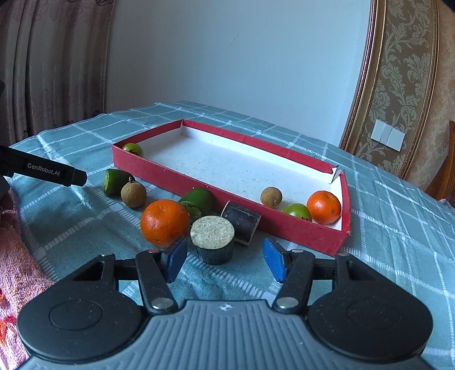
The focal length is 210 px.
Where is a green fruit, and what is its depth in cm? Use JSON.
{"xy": [296, 211], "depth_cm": 21.1}
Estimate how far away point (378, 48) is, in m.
0.533
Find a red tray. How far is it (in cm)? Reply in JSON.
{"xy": [299, 230], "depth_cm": 20.3}
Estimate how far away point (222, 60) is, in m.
0.803
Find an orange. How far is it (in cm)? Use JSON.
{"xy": [324, 206], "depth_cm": 23.5}
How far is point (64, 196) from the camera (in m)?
0.205
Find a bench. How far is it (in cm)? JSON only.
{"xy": [398, 227], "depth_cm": 27.4}
